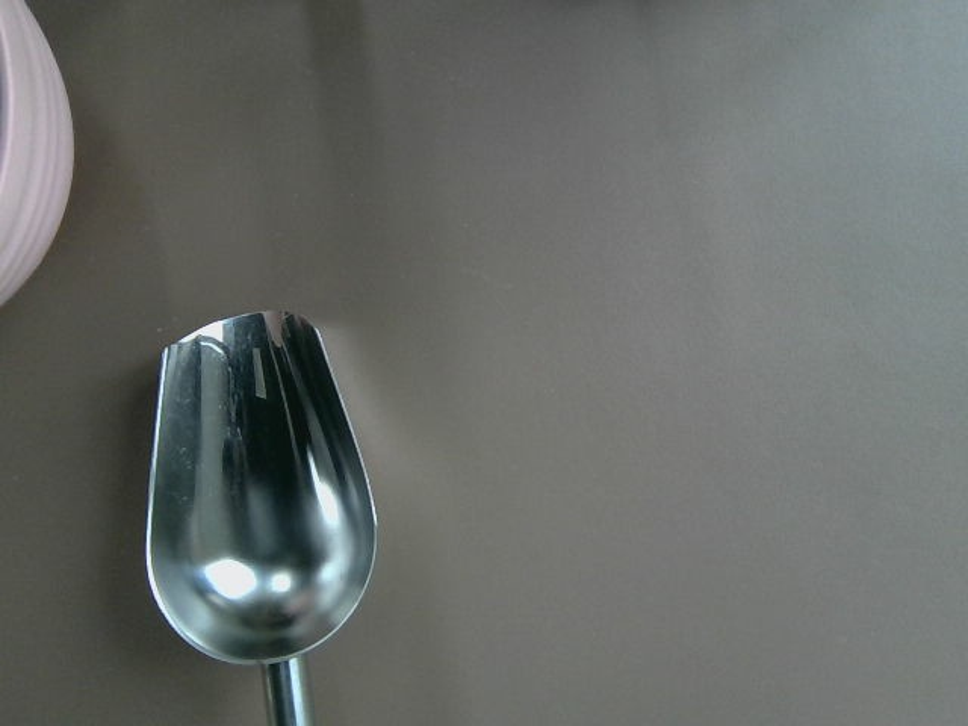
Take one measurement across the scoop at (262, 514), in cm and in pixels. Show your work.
True size: about 15.0 cm
Edges: (253, 663), (275, 313)
Apparent size = sqrt((275 - 253)^2 + (663 - 313)^2) = 351 px
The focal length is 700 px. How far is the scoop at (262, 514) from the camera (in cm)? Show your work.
Depth = focal length * true size / apparent size = 700 * 15.0 / 351 = 29.9 cm
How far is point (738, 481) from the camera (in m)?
0.327
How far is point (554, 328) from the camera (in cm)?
32.5
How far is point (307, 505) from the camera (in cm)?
31.5
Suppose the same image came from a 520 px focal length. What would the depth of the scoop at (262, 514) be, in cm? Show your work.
Depth = focal length * true size / apparent size = 520 * 15.0 / 351 = 22.2 cm
